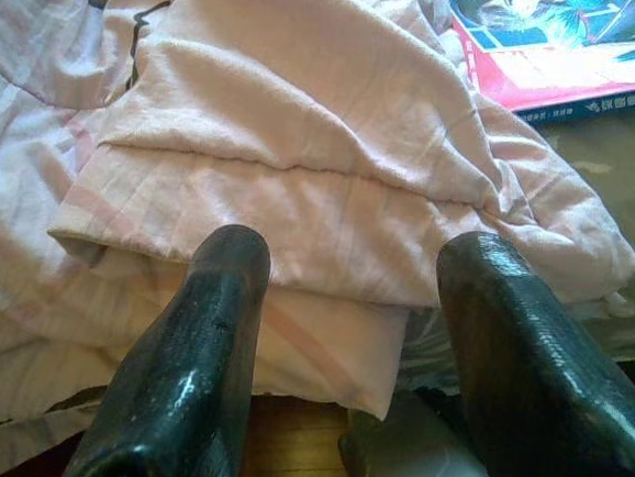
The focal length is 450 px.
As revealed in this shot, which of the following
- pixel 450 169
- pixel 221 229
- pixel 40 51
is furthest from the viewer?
pixel 40 51

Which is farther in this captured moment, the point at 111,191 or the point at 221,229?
the point at 111,191

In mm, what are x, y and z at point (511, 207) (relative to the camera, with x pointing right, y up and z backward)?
(89, 14, -201)

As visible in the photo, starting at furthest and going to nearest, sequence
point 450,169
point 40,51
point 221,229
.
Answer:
point 40,51
point 450,169
point 221,229

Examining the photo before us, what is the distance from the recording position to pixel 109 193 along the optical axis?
0.676ft

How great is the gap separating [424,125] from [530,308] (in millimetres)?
148

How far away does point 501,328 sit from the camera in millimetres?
70

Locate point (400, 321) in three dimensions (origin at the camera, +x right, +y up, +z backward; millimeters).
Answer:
(40, -40, -215)

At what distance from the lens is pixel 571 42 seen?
247 mm

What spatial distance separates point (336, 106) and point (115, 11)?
0.196m

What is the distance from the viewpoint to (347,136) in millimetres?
197

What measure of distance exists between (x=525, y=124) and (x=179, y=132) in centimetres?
16.7

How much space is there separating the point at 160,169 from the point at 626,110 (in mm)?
238

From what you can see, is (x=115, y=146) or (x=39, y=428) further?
(x=39, y=428)

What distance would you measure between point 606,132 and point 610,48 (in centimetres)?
5.2

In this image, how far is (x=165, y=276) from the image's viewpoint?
0.219 metres

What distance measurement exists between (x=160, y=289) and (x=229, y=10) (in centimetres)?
14.8

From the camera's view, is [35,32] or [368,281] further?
[35,32]

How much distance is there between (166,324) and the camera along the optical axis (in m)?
0.066

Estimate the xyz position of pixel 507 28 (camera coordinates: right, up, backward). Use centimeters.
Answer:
(11.1, 12.4, -25.5)

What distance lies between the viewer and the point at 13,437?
30.0 centimetres

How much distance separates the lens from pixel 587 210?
20.7 centimetres

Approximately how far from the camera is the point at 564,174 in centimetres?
20.8
